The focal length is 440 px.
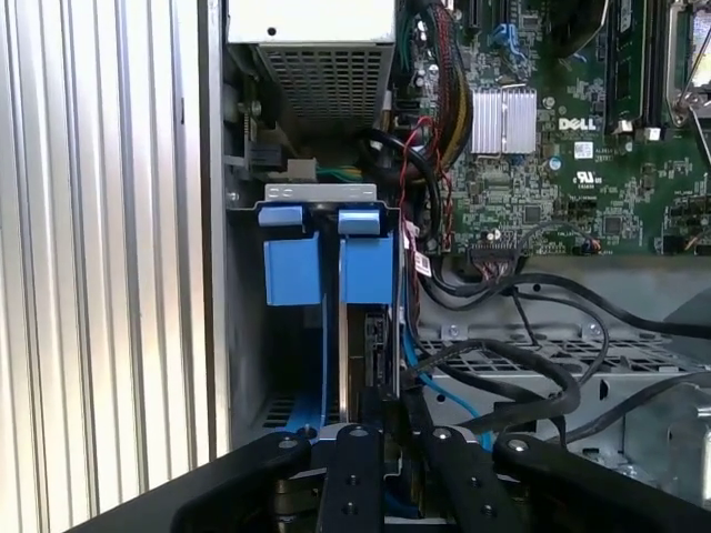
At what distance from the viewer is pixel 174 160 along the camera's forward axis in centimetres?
32.3

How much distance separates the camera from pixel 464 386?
210 millimetres

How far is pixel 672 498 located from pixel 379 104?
8.16 inches

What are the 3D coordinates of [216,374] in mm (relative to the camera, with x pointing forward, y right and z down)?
(169, -53, 39)

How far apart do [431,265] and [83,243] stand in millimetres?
257

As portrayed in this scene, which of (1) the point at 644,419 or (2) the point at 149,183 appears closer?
(1) the point at 644,419

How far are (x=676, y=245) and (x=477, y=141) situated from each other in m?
0.16

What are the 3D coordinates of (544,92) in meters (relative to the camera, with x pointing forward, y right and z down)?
(0.304, 0.133, -0.125)

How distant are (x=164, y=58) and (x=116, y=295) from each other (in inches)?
7.05

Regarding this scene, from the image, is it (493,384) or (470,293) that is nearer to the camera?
(493,384)

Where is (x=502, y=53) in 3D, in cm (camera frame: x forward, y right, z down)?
(30.2, 10.2, -15.1)

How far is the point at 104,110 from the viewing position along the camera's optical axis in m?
0.32

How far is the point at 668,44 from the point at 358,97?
0.778 ft

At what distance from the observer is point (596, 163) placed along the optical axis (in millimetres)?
309

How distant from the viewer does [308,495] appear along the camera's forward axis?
98 mm

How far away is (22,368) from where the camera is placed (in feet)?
1.08

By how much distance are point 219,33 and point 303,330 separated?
0.662ft

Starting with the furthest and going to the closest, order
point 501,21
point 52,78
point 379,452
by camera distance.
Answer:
1. point 52,78
2. point 501,21
3. point 379,452

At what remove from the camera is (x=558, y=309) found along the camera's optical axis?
0.33 m

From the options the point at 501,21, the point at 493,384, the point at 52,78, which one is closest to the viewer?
the point at 493,384

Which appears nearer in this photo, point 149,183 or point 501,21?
point 501,21

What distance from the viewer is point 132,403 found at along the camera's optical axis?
332 mm

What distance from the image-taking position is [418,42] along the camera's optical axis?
0.29 m
